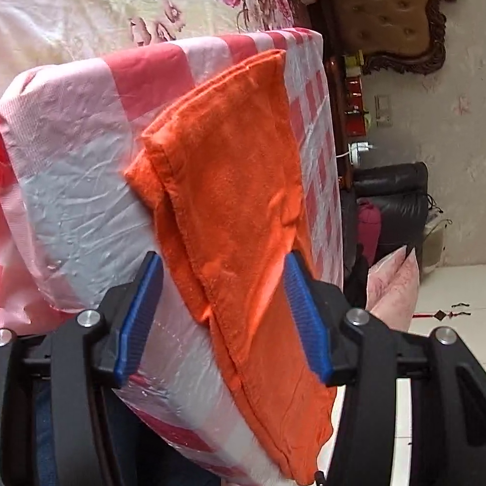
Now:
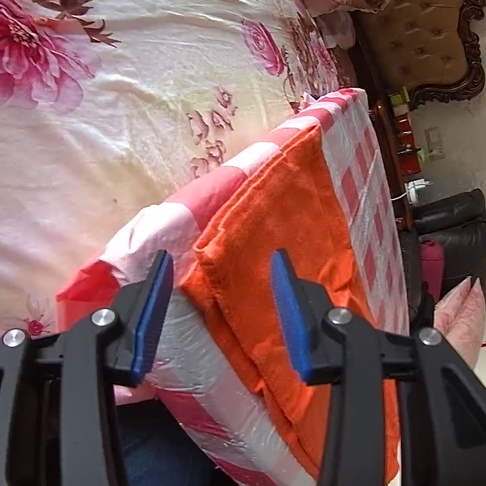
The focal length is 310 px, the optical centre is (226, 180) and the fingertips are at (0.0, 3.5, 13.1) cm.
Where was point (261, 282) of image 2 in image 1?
[211, 191]
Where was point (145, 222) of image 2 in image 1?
[50, 70]
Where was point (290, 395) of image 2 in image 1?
[238, 331]
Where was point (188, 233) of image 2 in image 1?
[103, 91]
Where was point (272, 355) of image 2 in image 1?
[222, 279]
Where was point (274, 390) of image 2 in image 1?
[222, 323]
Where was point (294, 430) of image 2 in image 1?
[239, 375]
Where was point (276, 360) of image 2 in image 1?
[227, 287]
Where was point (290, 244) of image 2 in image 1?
[244, 160]
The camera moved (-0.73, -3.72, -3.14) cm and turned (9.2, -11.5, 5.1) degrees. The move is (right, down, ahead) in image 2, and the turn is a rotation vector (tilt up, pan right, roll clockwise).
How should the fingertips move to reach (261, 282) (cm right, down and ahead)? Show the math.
Same point in image 1: (211, 191)
Lens distortion: too large to triangulate
Estimated depth ≈ 17.4 cm
Right of the camera ≈ 2.1 cm
Down from the camera ≈ 6.0 cm
Offset = (right, down, depth) - fingertips = (2.1, 6.0, 17.4) - (0.0, 3.5, 13.1) = (2.1, 2.5, 4.3) cm
Is that point where the fingertips would close? no
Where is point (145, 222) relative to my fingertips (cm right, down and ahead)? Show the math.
Same point in image 1: (50, 70)
Lens distortion: too large to triangulate
Estimated depth ≈ 13.6 cm
Right of the camera ≈ -3.7 cm
Down from the camera ≈ 1.9 cm
Offset = (right, down, depth) - fingertips = (-3.7, 1.9, 13.6) - (0.0, 3.5, 13.1) = (-3.7, -1.6, 0.5) cm
Is that point where the fingertips would close? maybe
